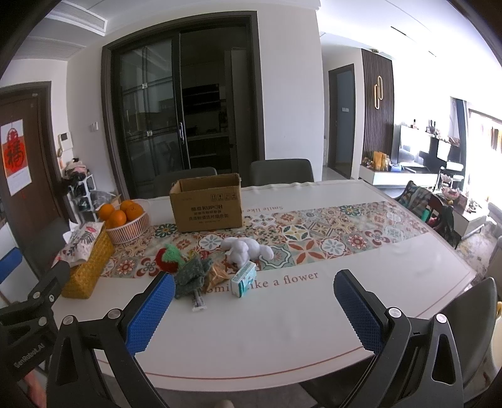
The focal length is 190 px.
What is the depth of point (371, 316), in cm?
6.5
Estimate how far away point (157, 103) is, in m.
1.433
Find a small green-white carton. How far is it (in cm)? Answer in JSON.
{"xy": [243, 279], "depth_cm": 39.6}
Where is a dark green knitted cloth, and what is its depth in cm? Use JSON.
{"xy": [190, 275], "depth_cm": 40.0}
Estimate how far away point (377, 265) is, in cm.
44.9
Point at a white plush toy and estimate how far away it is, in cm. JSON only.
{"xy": [244, 249], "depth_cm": 47.2}
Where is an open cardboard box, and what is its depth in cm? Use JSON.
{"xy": [207, 202], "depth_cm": 59.8}
